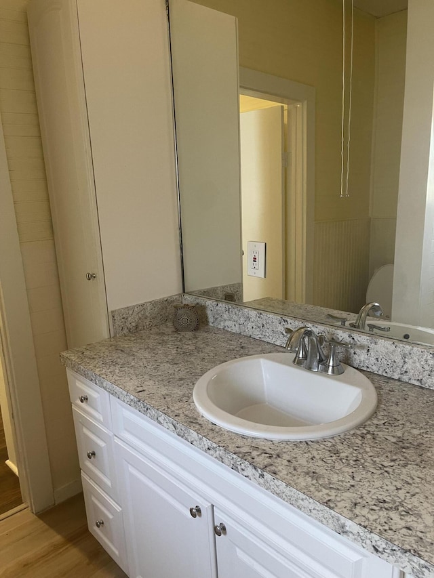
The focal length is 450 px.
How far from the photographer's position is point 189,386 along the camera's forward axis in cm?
125

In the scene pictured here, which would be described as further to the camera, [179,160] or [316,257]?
[179,160]

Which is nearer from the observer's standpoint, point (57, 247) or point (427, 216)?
point (427, 216)

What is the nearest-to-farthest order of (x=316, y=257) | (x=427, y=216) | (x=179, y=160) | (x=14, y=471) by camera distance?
(x=427, y=216)
(x=316, y=257)
(x=179, y=160)
(x=14, y=471)

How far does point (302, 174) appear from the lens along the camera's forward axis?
140 centimetres

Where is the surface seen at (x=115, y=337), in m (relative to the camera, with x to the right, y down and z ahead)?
(-0.39, 0.19, 1.70)

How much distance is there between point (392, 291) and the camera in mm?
1271

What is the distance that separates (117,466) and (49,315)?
78cm

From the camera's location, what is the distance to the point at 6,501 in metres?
2.10

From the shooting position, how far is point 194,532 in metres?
1.13

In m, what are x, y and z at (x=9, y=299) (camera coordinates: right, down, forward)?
(-0.83, 0.04, 1.79)

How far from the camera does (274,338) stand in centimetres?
155

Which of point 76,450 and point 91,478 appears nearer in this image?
point 91,478

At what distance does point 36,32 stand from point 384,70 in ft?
4.08

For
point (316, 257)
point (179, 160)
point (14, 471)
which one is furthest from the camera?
point (14, 471)

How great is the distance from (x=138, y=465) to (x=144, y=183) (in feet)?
3.33

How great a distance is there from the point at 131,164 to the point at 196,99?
383 mm

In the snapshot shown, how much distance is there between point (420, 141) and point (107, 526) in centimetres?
160

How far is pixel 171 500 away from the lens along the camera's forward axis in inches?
47.3

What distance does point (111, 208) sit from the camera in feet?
5.35

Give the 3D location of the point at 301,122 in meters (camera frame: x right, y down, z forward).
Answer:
(0.26, -0.51, 1.38)

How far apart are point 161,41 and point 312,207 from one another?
906 mm

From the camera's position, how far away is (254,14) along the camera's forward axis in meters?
1.52
